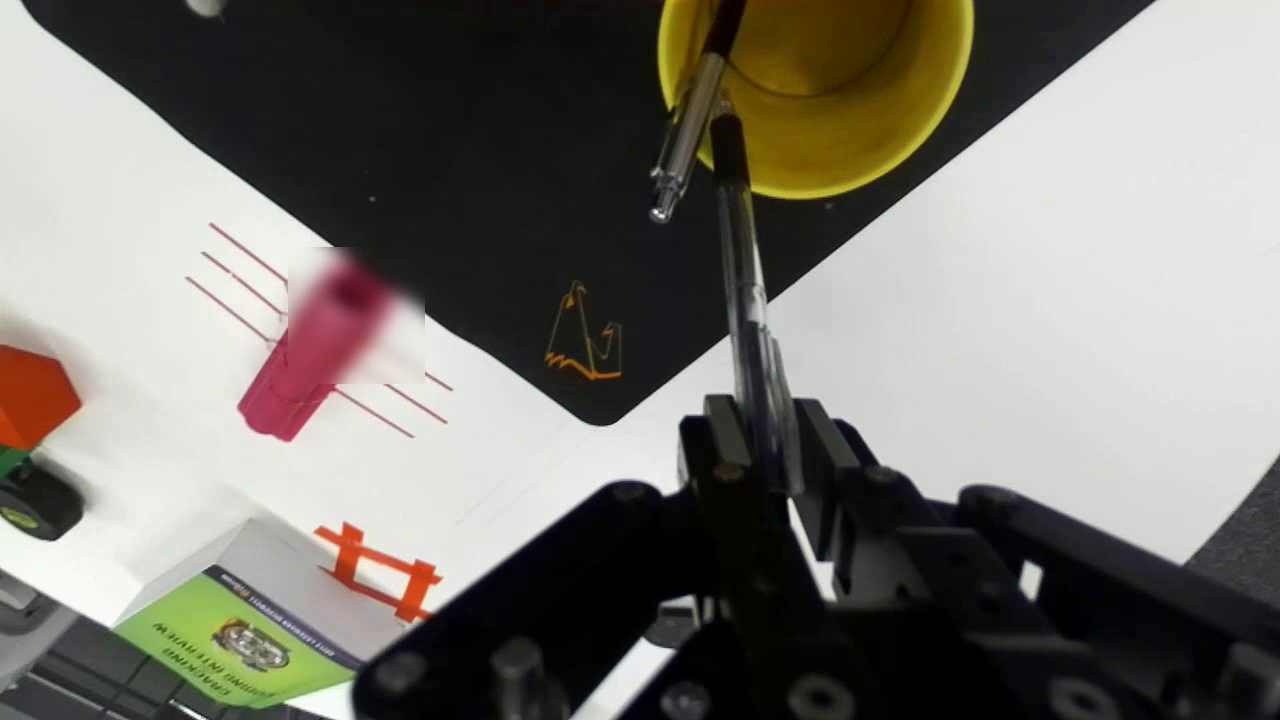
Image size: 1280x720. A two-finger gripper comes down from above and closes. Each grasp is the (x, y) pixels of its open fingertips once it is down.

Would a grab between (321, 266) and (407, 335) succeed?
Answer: No

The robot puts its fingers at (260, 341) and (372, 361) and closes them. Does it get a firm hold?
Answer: Yes

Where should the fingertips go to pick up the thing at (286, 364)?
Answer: [[263, 336], [348, 393]]

